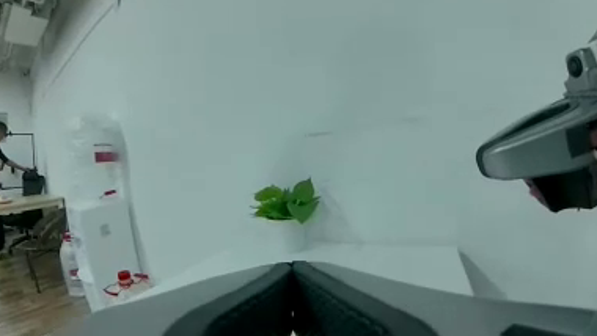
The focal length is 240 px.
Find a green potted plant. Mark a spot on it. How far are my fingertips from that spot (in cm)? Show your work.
Where the fingertips would meet: at (300, 261), depth ~ 11.0 cm
Green potted plant: at (275, 203), depth ~ 62.1 cm
Forward = object depth - fingertip depth = 62.1 - 11.0 = 51.1 cm
Right of the fingertips ~ -2.9 cm
Down from the fingertips ~ 8.2 cm
Distance = sqrt(forward**2 + right**2 + down**2) = sqrt(51.1**2 + (-2.9)**2 + 8.2**2) = 51.8 cm
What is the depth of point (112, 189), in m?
1.11
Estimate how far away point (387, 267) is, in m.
0.47
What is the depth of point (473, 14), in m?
0.46
